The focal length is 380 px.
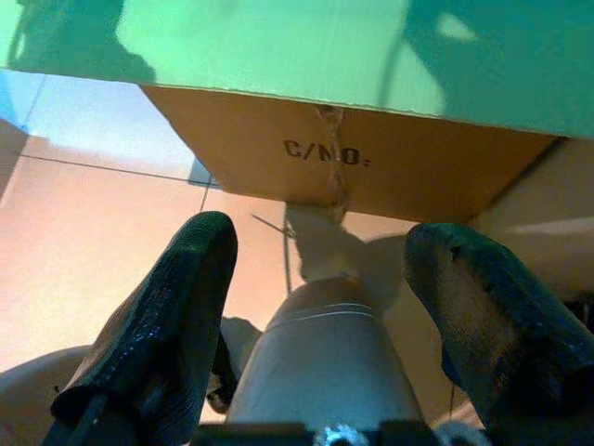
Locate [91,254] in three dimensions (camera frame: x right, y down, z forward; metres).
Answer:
(-0.429, 0.082, 0.784)

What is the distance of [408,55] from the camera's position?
20.8 centimetres

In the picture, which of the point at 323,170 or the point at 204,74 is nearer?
the point at 204,74

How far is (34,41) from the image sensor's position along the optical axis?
0.247 meters

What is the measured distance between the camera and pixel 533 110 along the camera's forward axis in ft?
0.630

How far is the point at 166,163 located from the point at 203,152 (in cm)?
24.2

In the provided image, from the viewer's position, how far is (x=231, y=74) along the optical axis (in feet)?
0.721

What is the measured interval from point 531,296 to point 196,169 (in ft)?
2.545

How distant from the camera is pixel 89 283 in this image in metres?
0.767

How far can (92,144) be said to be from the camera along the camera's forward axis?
854 mm

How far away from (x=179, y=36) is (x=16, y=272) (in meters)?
0.820

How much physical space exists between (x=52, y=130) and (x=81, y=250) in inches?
12.50

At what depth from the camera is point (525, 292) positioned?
65 millimetres

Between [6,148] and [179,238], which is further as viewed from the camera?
[6,148]

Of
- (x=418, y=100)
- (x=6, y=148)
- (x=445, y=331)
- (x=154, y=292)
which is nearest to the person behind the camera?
(x=154, y=292)

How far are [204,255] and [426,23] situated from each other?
0.671 ft

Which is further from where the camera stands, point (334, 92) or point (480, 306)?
point (334, 92)

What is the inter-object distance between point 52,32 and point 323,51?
0.598 ft

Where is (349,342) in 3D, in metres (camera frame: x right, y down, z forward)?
(0.026, 0.059, 0.173)

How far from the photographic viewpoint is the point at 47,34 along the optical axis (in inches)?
9.73

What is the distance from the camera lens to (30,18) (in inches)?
9.91

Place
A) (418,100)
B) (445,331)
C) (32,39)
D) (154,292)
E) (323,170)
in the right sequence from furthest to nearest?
(323,170) > (32,39) > (418,100) > (445,331) > (154,292)

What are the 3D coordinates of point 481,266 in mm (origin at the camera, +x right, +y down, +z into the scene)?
(36, 10, 72)
